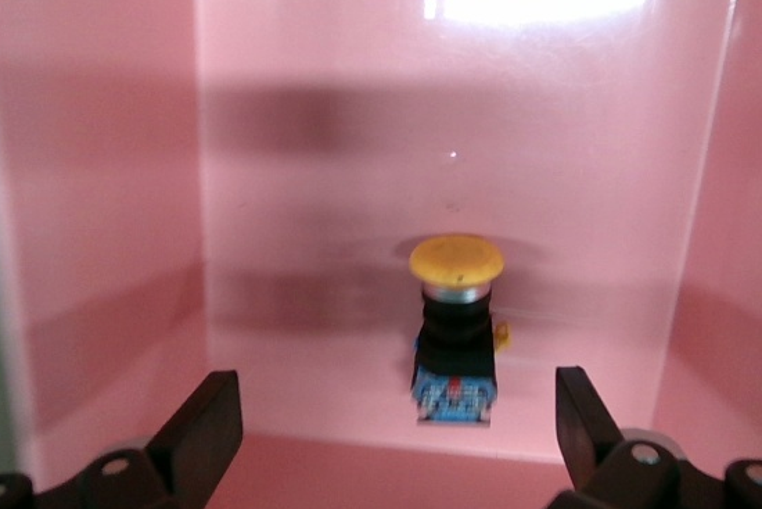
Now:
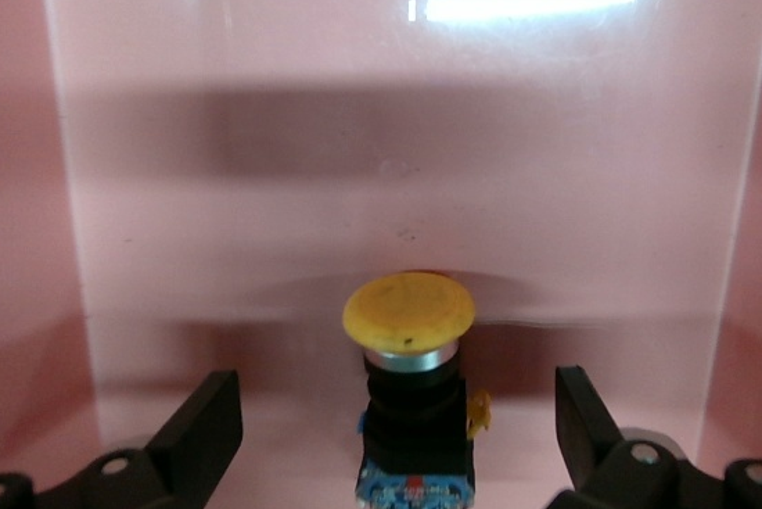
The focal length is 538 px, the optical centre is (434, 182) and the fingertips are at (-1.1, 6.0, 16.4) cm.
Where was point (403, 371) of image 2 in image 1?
[451, 302]
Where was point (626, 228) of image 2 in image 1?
[614, 207]
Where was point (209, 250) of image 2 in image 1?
[304, 213]
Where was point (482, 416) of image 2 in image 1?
[504, 341]
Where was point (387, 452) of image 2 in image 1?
[435, 362]
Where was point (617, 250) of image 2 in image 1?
[606, 224]
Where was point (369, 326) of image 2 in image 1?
[431, 267]
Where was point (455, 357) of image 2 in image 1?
[487, 295]
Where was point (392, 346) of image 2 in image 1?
[448, 281]
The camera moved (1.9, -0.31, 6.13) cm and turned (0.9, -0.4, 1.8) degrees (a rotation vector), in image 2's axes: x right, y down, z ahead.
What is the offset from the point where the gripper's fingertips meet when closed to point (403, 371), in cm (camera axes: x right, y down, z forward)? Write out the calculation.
In image 1: (451, 302)
Lens distortion: small
Without the rotation = (451, 302) rotated by (-0.9, 0.4, -1.8) degrees = (459, 310)
Shift in y = 310 − 371 = -61 px
Pixels from centre = 310 − 182 = 128 px
Depth = (focal length × move down − pixels from centre × move ahead) / shift = (538 × (-0.31) − 128 × 6.13) / (-61) = (-166.78 − 784.64) / (-61) = -951.42 / (-61) = 15.6 cm
Right of the camera = (x − centre x) × depth / focal length = (403 − 434) × 15.6 / 538 = -0.9 cm
Down from the camera = (y − centre y) × depth / focal length = (371 − 182) × 15.6 / 538 = 5.5 cm
From the fingertips = (right, down, depth) − fingertips = (-0.9, 5.5, 15.6) − (-1.1, 6.0, 16.4) = (0.2, -0.5, -0.8) cm
Is that point where the fingertips would close? yes
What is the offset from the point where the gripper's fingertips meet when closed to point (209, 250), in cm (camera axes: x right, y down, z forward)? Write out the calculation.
In image 1: (304, 213)
Lens distortion: small
Without the rotation = (304, 213) rotated by (-0.9, 0.4, -1.8) degrees = (309, 225)
Shift in x = 309 − 209 = 100 px
Pixels from centre = 309 − 434 = -125 px
Depth = (focal length × move right − pixels from centre × move ahead) / shift = (538 × 1.9 − (-125) × 6.13) / 100 = (1022.2 − (-766.25)) / 100 = 1788.45 / 100 = 17.9 cm
Right of the camera = (x − centre x) × depth / focal length = (209 − 434) × 17.9 / 538 = -7.5 cm
Down from the camera = (y − centre y) × depth / focal length = (250 − 182) × 17.9 / 538 = 2.3 cm
From the fingertips = (right, down, depth) − fingertips = (-7.5, 2.3, 17.9) − (-1.1, 6.0, 16.4) = (-6.4, -3.7, 1.5) cm
Is that point where the fingertips would close? no
